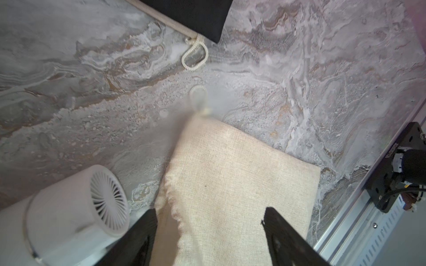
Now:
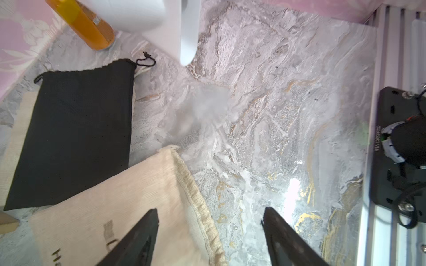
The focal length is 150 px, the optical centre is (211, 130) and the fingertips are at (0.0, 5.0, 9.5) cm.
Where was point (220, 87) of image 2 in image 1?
[325, 22]
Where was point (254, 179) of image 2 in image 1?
[310, 121]
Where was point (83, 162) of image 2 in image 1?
out of view
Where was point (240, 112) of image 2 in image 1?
[327, 60]
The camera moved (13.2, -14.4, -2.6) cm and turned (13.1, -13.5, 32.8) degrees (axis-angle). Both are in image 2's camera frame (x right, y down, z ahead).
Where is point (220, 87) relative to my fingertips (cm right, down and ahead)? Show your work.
Match in image 1: (325, 22)
Lens distortion: small
With the camera's turn undone = (325, 22) rotated by (-13.1, 13.5, -32.8) degrees = (289, 4)
Parallax in y = 4 - 87 = -83 px
Pixels from centre = 4 - 130 = -126 px
Depth = (focal length × move down - pixels from centre × move ahead) / parallax = (150 × (-14.4) - (-126) × (-2.6)) / (-83) = (-2160 - 327.6) / (-83) = -2487.6 / (-83) = 30.0 cm
Right of the camera ≈ 1.9 cm
Down from the camera ≈ -8.0 cm
From the fingertips = (right, down, depth) - fingertips = (1.9, -8.0, 30.0) - (0.0, 5.0, 9.5) = (1.9, -13.0, 20.5) cm
Would the fingertips close on that exact spot? no
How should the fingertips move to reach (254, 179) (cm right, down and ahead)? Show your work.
Match in image 1: (310, 121)
Lens distortion: small
With the camera's turn undone = (310, 121) rotated by (-13.1, 13.5, -32.8) degrees = (348, 83)
Parallax in y = 83 - 179 = -96 px
Pixels from centre = 83 - 130 = -47 px
Depth = (focal length × move down - pixels from centre × move ahead) / parallax = (150 × (-14.4) - (-47) × (-2.6)) / (-96) = (-2160 - 122.2) / (-96) = -2282.2 / (-96) = 23.8 cm
Right of the camera ≈ 6.9 cm
Down from the camera ≈ 7.2 cm
From the fingertips = (right, down, depth) - fingertips = (6.9, 7.2, 23.8) - (0.0, 5.0, 9.5) = (6.9, 2.2, 14.3) cm
Would the fingertips close on that exact spot? no
